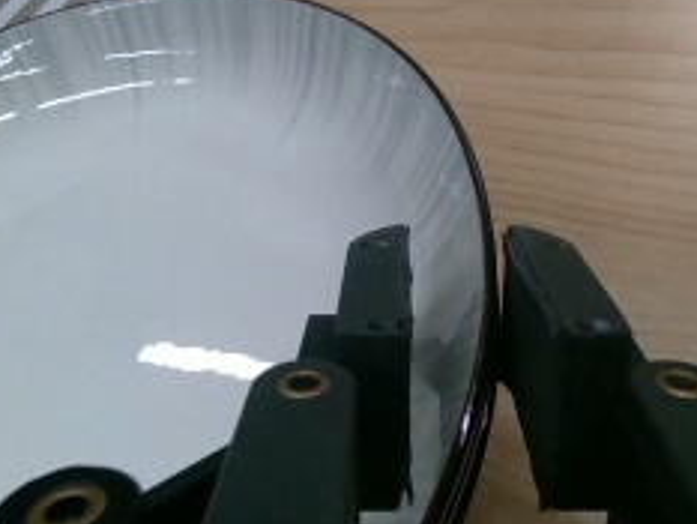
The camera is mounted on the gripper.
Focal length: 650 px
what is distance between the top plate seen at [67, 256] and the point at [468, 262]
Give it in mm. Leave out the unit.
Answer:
114
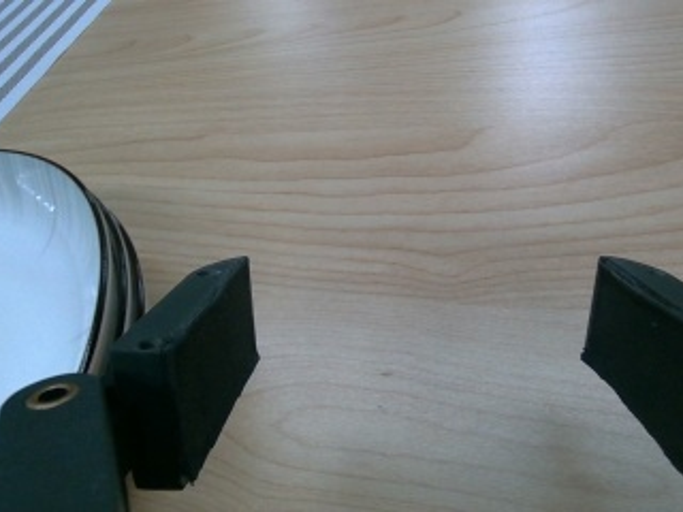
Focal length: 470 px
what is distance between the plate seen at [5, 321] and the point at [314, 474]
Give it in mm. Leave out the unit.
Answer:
115
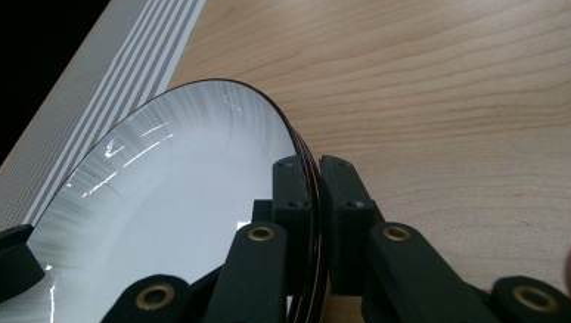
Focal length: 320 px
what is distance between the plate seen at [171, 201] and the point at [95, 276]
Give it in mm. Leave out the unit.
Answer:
60
